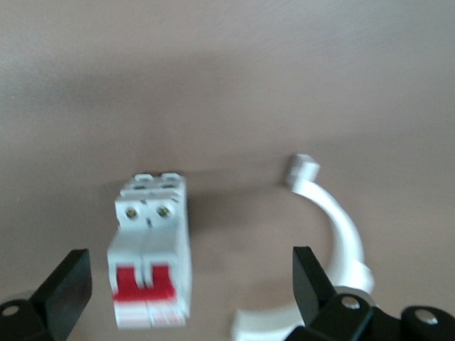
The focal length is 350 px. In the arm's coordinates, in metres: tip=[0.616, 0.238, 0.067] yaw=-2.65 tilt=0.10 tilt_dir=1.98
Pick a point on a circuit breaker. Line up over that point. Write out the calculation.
Circuit breaker: pixel (148, 251)
Where the gripper would land: (198, 195)
Offset right in the picture: about -0.022 m
Offset up in the picture: about -0.003 m
Picture right, in the arm's axes = (cos(yaw), sin(yaw)) = (cos(-2.65), sin(-2.65)) = (-0.882, -0.472)
Picture up, in the arm's axes = (-sin(yaw), cos(yaw)) = (0.472, -0.882)
Move = offset right * picture right + offset up * picture up = -0.022 * (-0.882, -0.472) + (-0.003) * (0.472, -0.882) = (0.018, 0.013) m
New position = tip + move = (0.616, 0.238) + (0.018, 0.013) = (0.634, 0.251) m
Length of the move = sqrt(0.018^2 + 0.013^2) = 0.022 m
Lined up before the move (within 0.02 m)? 0.022 >= 0.02, so no
